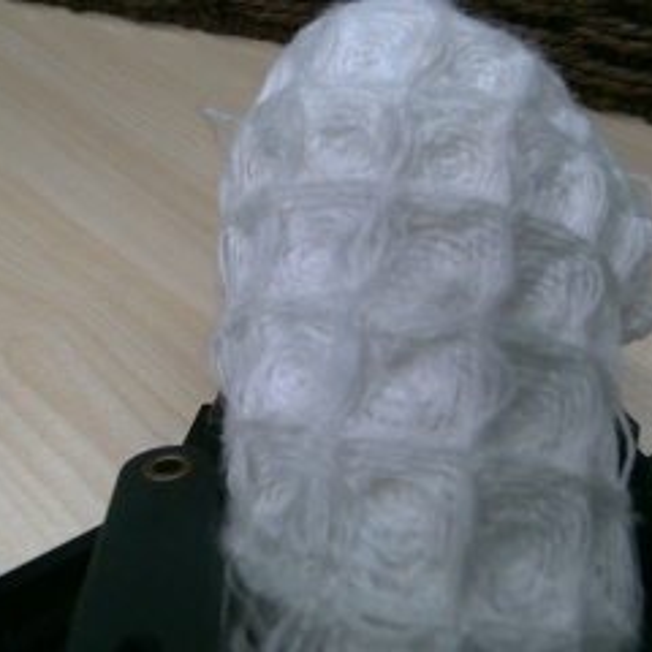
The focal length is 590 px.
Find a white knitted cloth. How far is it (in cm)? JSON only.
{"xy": [438, 237], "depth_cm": 6.4}
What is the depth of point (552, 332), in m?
0.07
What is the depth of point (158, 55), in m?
0.19
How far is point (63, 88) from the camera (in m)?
0.19
